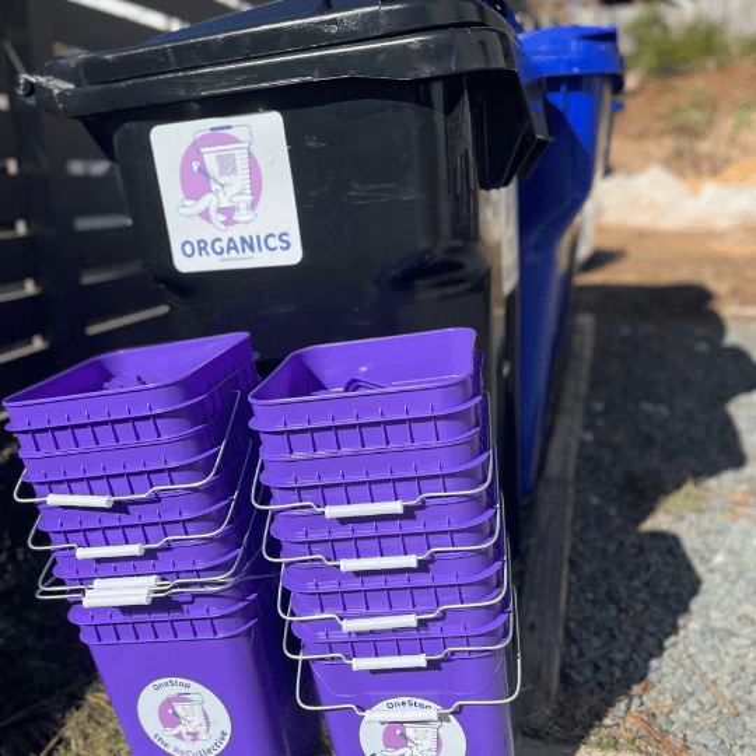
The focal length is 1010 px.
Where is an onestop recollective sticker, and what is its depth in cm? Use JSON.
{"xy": [227, 192], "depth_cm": 136.6}
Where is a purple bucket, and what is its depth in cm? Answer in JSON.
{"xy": [135, 422], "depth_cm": 116.9}
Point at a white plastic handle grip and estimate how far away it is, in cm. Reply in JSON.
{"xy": [363, 510], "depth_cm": 114.2}
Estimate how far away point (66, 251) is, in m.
2.194
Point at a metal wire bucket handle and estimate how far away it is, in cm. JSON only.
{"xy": [377, 504], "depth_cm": 114.0}
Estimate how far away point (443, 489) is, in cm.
114.4
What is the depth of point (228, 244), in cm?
140.5
